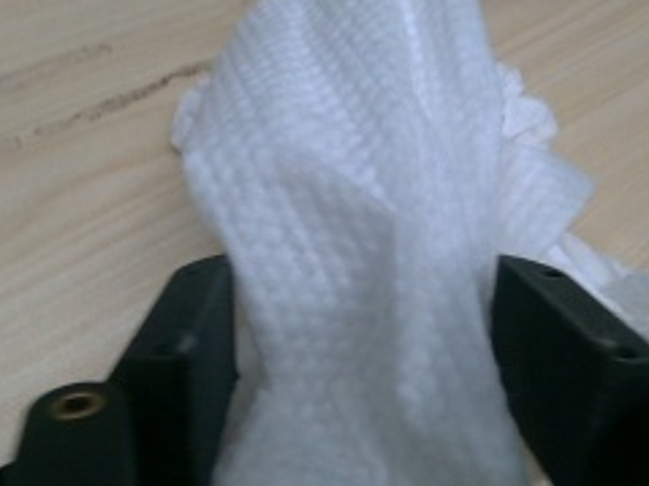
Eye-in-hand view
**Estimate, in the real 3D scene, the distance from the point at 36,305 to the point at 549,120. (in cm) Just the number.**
14.1

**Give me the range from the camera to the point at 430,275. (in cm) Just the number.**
8.7

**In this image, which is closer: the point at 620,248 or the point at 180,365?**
point at 180,365

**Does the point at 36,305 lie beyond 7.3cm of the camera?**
yep

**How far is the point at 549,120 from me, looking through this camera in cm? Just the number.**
16.6

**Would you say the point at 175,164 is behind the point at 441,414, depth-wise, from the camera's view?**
yep

